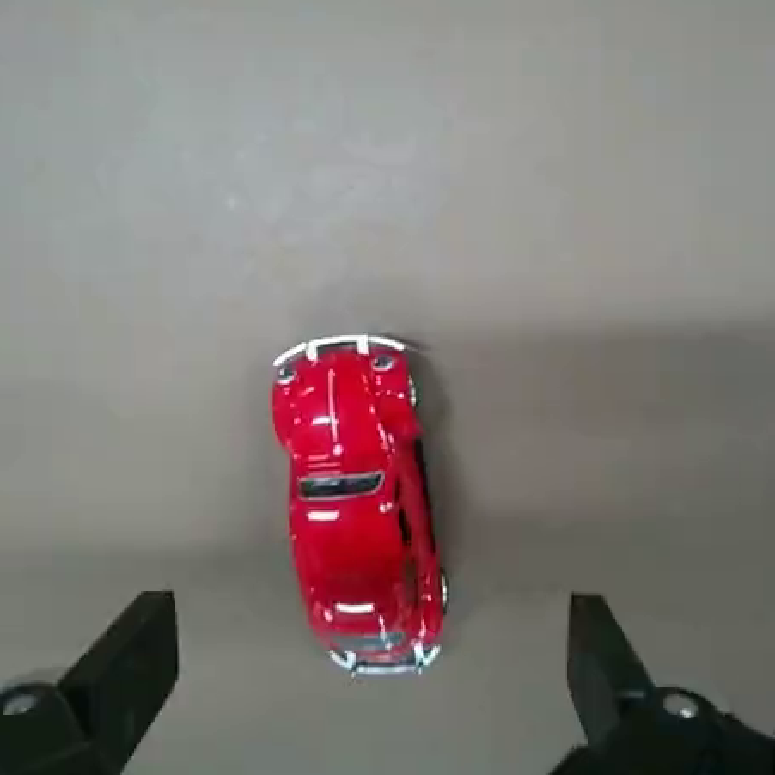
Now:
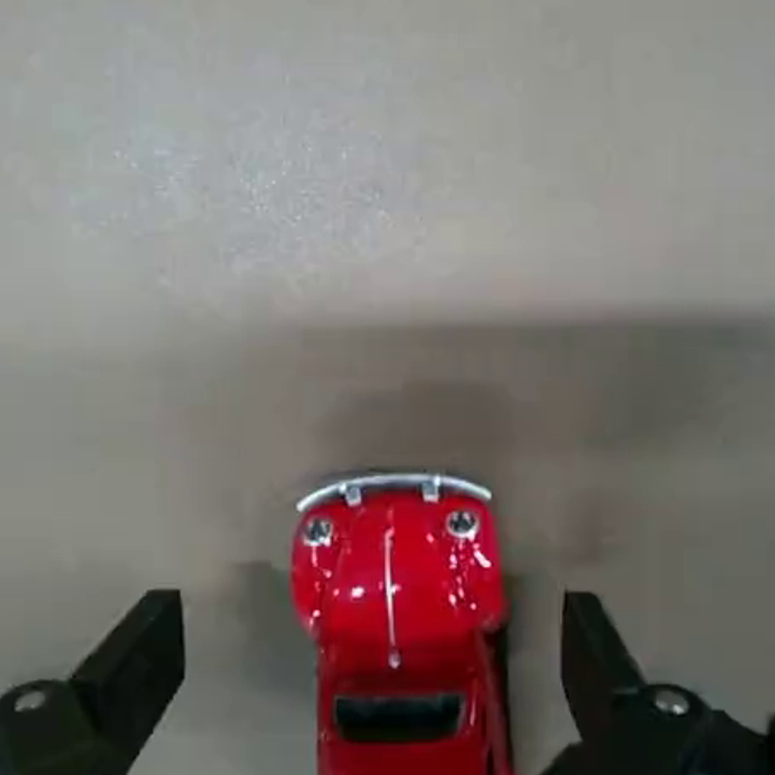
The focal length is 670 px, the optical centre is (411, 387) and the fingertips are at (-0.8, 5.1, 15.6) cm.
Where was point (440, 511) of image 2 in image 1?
[369, 359]
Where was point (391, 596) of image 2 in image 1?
[334, 415]
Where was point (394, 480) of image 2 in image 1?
[342, 340]
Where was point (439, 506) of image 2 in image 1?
[368, 356]
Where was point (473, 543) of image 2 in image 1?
[390, 377]
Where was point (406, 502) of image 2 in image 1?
[347, 355]
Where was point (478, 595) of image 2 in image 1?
[395, 408]
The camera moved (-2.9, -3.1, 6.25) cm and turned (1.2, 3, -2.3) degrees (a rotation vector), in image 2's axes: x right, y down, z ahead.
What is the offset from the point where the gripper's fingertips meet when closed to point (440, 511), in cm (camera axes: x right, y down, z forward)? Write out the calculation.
Same point in image 1: (369, 359)
Lens distortion: small
With the camera's turn undone = (369, 359) rotated by (-1.2, -3, 2.3) degrees = (335, 371)
Shift in y = 371 - 511 = -140 px
Pixels from centre = 371 - 387 = -16 px
Depth = (focal length * move down - pixels from centre * move ahead) / shift = (670 * (-3.1) - (-16) * 6.25) / (-140) = (-2077 - (-100)) / (-140) = -1977 / (-140) = 14.1 cm
Right of the camera = (x - centre x) * depth / focal length = (440 - 411) * 14.1 / 670 = 0.6 cm
Down from the camera = (y - centre y) * depth / focal length = (511 - 387) * 14.1 / 670 = 2.6 cm
Offset = (right, down, depth) - fingertips = (0.6, 2.6, 14.1) - (-0.8, 5.1, 15.6) = (1.4, -2.5, -1.5) cm
Between the fingers? no
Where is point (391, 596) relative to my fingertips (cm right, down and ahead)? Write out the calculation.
Same point in image 1: (334, 415)
Lens distortion: small
With the camera's turn undone = (334, 415) rotated by (-1.2, -3, 2.3) degrees = (297, 425)
Shift in y = 425 - 596 = -171 px
Pixels from centre = 425 - 387 = 38 px
Depth = (focal length * move down - pixels from centre * move ahead) / shift = (670 * (-3.1) - 38 * 6.25) / (-171) = (-2077 - 237.5) / (-171) = -2314.5 / (-171) = 13.5 cm
Right of the camera = (x - centre x) * depth / focal length = (391 - 411) * 13.5 / 670 = -0.4 cm
Down from the camera = (y - centre y) * depth / focal length = (596 - 387) * 13.5 / 670 = 4.2 cm
Offset = (right, down, depth) - fingertips = (-0.4, 4.2, 13.5) - (-0.8, 5.1, 15.6) = (0.4, -0.9, -2.1) cm
Between the fingers? maybe
